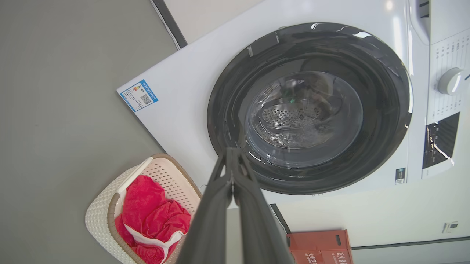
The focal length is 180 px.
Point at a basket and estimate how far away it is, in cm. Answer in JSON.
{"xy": [159, 167], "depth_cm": 54.2}
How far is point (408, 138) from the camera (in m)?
0.478
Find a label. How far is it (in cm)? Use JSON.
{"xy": [139, 97], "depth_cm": 56.4}
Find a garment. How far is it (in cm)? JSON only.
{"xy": [154, 219], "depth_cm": 52.1}
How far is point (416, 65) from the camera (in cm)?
38.5
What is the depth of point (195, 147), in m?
0.630
